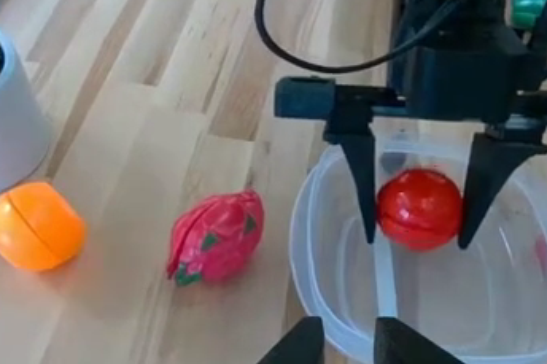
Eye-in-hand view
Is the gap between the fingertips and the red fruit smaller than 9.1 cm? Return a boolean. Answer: False
